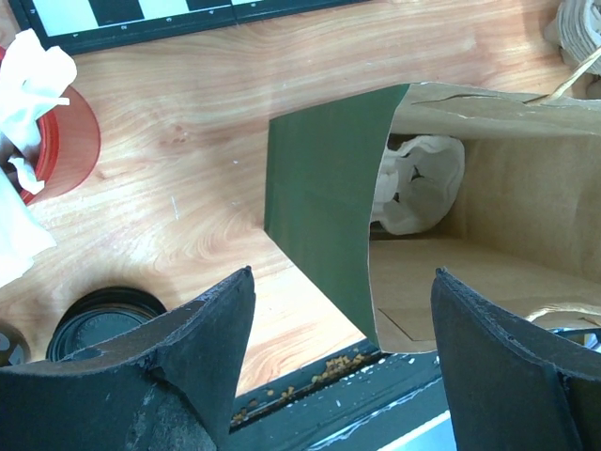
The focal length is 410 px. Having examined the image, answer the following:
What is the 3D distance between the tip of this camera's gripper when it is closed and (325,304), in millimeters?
314

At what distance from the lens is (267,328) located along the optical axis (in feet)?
1.44

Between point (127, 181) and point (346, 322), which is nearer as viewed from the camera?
point (127, 181)

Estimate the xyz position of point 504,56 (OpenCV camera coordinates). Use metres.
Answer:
(0.246, -0.204, 0.464)

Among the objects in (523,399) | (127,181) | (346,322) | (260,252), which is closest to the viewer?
(523,399)

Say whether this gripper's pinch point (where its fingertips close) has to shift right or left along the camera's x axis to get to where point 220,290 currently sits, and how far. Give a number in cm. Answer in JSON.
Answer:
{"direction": "left", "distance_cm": 3.8}

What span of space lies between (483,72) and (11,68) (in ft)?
1.50

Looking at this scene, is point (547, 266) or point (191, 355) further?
point (547, 266)

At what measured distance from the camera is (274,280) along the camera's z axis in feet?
1.42

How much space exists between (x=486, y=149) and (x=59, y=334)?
0.41 meters

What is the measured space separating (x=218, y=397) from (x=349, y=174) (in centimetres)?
11.3

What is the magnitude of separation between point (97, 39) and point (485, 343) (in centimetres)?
36.6

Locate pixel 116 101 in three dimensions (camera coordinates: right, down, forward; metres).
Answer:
(-0.157, -0.107, 0.369)

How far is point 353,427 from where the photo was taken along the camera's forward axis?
0.49m

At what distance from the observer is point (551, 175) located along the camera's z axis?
306 mm

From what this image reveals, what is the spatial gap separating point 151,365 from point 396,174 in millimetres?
372

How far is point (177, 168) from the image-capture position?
39.1 centimetres

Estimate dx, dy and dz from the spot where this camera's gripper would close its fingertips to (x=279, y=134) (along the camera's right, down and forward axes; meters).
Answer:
(-0.033, -0.097, 0.206)

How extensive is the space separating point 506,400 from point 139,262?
37.2cm

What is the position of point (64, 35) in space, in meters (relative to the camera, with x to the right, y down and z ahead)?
(-0.181, -0.147, 0.334)

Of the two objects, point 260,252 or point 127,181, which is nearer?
point 127,181

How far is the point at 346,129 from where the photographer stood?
19.5cm

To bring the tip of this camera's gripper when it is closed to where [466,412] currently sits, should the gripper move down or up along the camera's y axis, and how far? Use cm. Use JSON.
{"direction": "down", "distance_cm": 3.0}

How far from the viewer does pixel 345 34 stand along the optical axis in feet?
1.35

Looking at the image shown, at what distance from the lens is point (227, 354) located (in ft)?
0.38

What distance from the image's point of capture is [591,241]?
0.27 meters

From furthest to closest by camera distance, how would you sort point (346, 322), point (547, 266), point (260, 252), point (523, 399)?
point (346, 322) → point (260, 252) → point (547, 266) → point (523, 399)
